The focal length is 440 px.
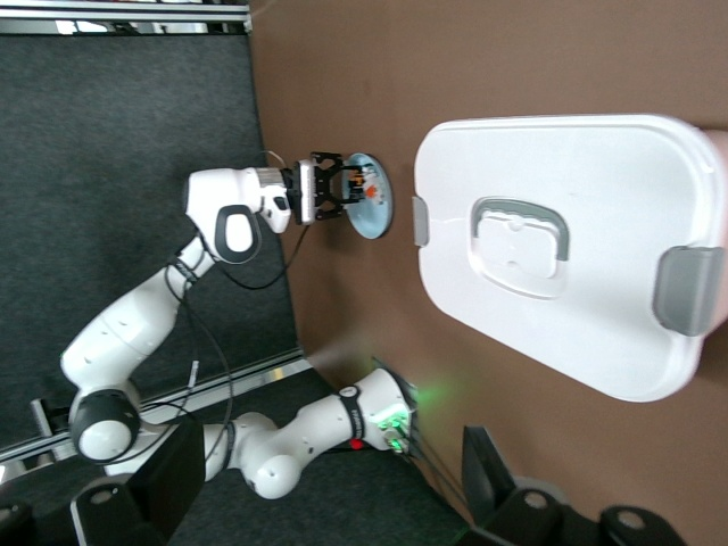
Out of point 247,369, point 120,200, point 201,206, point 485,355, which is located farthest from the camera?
point 247,369

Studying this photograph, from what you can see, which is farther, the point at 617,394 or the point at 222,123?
the point at 222,123

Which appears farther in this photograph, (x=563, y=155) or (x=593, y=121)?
(x=563, y=155)

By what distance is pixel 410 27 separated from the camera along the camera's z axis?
0.717 meters

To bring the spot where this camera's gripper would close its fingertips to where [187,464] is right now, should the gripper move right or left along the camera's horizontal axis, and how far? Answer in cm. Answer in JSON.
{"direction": "left", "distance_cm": 4.4}

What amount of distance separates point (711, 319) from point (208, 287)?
1.472 meters

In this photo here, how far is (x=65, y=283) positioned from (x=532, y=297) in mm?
1414

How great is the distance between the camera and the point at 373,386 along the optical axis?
41.51 inches

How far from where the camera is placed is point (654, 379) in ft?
1.139

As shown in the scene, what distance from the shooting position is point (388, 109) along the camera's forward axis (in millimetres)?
823

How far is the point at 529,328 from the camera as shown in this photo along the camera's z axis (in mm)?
450

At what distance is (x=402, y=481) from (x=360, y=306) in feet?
1.480

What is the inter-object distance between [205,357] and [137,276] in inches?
15.06

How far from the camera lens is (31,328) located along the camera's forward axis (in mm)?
1332

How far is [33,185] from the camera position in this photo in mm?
1230

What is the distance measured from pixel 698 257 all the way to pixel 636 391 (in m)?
0.128

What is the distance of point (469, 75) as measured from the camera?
0.635m

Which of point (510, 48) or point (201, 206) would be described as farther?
point (201, 206)

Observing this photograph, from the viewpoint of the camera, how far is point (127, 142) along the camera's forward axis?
130.3 centimetres

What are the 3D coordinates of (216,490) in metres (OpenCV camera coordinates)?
(-0.396, 0.568, 1.151)

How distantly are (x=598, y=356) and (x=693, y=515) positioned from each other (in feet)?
0.978

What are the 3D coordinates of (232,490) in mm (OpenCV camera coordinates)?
(-352, 566, 1146)

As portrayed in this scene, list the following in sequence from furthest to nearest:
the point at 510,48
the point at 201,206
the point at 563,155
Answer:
the point at 201,206
the point at 510,48
the point at 563,155

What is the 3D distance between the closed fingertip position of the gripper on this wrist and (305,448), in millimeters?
833

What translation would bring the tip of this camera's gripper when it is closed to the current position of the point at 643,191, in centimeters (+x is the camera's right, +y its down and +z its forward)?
(21.3, -12.1, 15.6)

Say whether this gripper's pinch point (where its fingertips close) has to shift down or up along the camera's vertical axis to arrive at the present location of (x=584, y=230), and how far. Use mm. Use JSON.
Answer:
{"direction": "up", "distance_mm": 97}

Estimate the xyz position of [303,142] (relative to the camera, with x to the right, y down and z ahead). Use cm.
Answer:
(-17.4, -36.1, 119.9)
